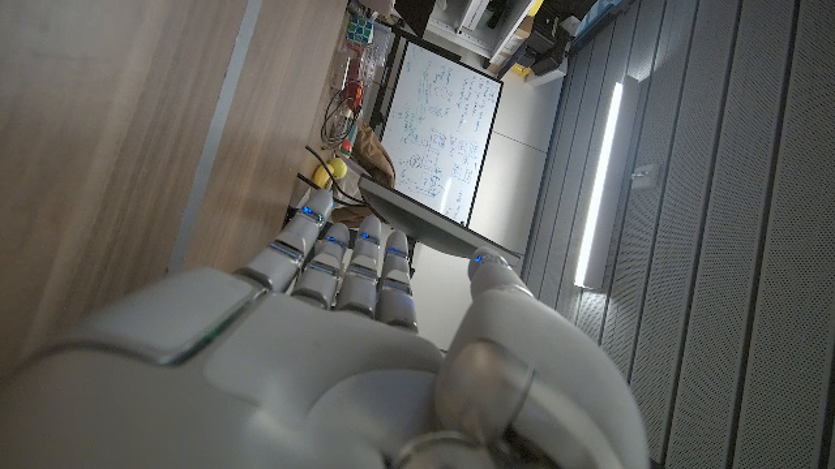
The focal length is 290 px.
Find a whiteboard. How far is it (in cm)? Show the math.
Pixel: (437, 130)
Endpoints: (386, 121), (487, 147)
Size in the image = sqrt((487 - 386)**2 + (147 - 121)**2) = 104 px
True size ~ 75.2 cm
Depth = focal length * true size / size in the image = 290 * 75.2 / 104 = 209.7 cm
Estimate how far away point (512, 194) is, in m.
2.53
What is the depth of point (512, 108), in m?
2.55
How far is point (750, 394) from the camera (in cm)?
100.5
